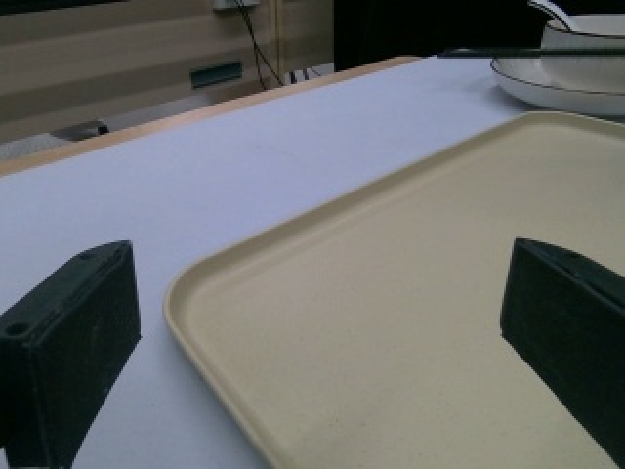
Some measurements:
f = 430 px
Input: Roughly how far is the tray seen at column 405, row 294 from the spot at pixel column 387, row 143 in the actual scene, in cm? A rough figure will do.
Output: 19
Input: Could you estimate how far the tray seen at column 405, row 294 is from the camera, in cm? A rough figure will do.
Output: 21
Input: quick q: the spot at pixel column 168, row 169 farther from cam than the spot at pixel column 194, row 319?
Output: Yes.
Input: how far is it the spot at pixel column 168, row 169 to the spot at pixel column 129, row 40
[cm] A rough figure will do.
Output: 110
